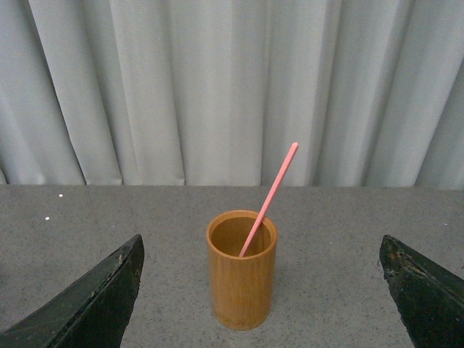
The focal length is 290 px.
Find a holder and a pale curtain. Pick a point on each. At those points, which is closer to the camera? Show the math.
Holder: pixel (241, 291), depth ≈ 31.7 cm
Pale curtain: pixel (146, 87), depth ≈ 51.9 cm
Compare the depths: 31.7 < 51.9
Closer: holder
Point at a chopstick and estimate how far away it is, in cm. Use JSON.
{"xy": [272, 191], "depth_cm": 33.4}
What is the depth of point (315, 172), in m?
0.688
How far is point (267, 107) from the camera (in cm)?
59.4
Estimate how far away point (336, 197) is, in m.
0.601
